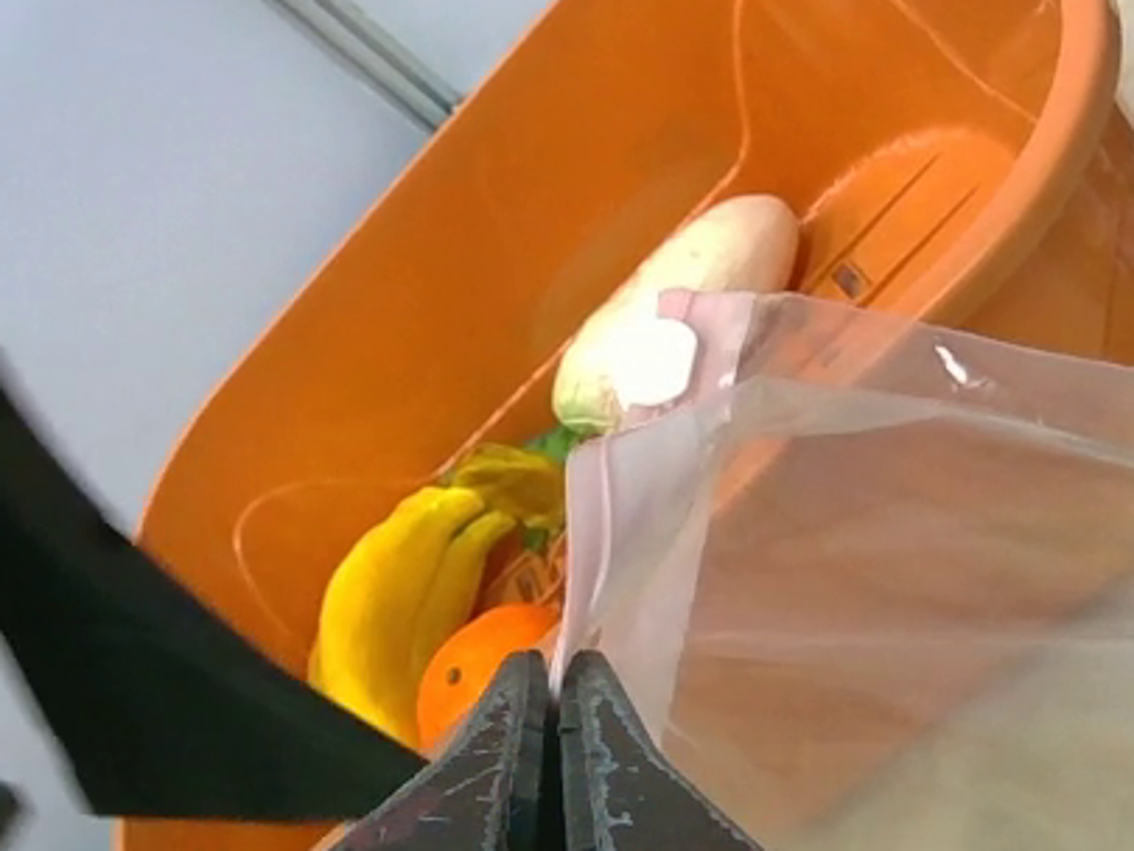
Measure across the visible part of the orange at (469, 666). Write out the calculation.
True size: about 5.9 cm
Opposite edges: (417, 723), (526, 606)
Size in the image = sqrt((526 - 417)^2 + (723 - 606)^2) = 160 px
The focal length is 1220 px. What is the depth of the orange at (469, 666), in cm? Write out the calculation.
Depth = focal length * true size / size in the image = 1220 * 5.9 / 160 = 45.0 cm
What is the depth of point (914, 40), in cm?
45.0
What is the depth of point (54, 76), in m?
0.792
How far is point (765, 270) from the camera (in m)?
0.496
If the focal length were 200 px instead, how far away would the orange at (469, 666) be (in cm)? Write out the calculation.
Depth = focal length * true size / size in the image = 200 * 5.9 / 160 = 7.4 cm
